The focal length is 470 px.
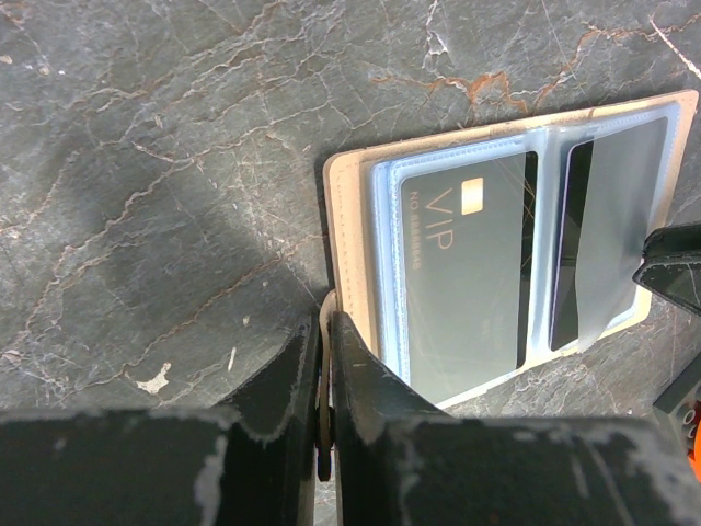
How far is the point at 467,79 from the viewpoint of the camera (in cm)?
15.0

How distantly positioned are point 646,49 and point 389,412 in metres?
0.180

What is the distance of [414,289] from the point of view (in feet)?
0.525

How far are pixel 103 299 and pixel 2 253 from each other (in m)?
0.025

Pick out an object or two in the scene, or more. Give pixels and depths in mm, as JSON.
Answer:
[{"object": "black VIP card", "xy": [466, 275], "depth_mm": 168}]

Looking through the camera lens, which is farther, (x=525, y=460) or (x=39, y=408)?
(x=39, y=408)

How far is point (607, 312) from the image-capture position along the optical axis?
215 mm

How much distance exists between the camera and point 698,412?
0.269 meters

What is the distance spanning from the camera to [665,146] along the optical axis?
197 millimetres

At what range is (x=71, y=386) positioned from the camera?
0.409 feet

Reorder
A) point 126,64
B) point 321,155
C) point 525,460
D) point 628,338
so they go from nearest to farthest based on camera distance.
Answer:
point 525,460 → point 126,64 → point 321,155 → point 628,338

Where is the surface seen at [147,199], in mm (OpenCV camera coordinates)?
(-52, -16, 119)

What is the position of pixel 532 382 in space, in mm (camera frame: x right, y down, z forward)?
(81, 54, 214)

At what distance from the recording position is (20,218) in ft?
0.352

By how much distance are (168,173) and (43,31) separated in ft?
0.129

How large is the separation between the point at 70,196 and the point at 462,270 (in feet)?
0.399

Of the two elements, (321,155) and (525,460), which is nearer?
(525,460)

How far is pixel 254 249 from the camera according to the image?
136 millimetres
